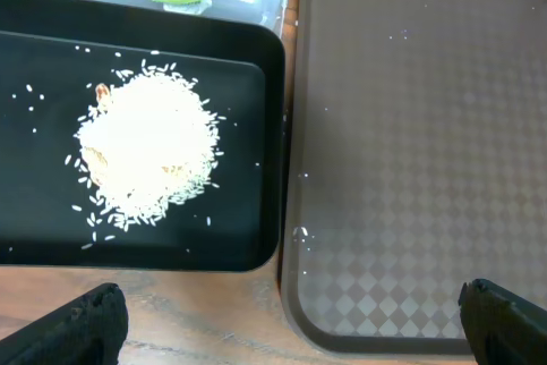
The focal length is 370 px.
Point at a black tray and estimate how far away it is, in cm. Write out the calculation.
Pixel: (8, 34)
Opposite edges: (99, 266), (106, 5)
Apparent span = sqrt((106 - 99)^2 + (266 - 5)^2) = 261 px
Real span ≈ 18.8 cm
Distance from the camera = focal length * real span / apparent span = 370 * 18.8 / 261 = 26.7 cm
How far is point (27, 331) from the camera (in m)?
0.066
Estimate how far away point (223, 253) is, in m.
0.271
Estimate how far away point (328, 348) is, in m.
0.258
